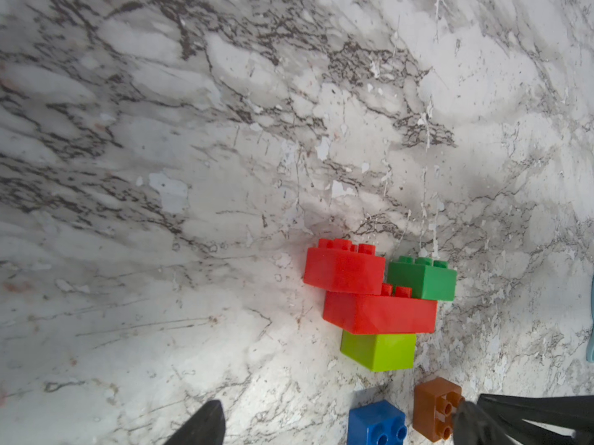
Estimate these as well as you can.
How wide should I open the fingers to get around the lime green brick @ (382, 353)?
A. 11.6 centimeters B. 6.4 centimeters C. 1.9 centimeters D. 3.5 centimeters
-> C. 1.9 centimeters
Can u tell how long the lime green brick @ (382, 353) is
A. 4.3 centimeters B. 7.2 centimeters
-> A. 4.3 centimeters
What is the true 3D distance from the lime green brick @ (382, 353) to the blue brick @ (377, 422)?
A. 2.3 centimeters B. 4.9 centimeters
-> B. 4.9 centimeters
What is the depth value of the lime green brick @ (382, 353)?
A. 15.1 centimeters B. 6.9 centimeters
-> A. 15.1 centimeters
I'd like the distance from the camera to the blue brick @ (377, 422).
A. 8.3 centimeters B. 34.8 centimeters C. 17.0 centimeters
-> C. 17.0 centimeters
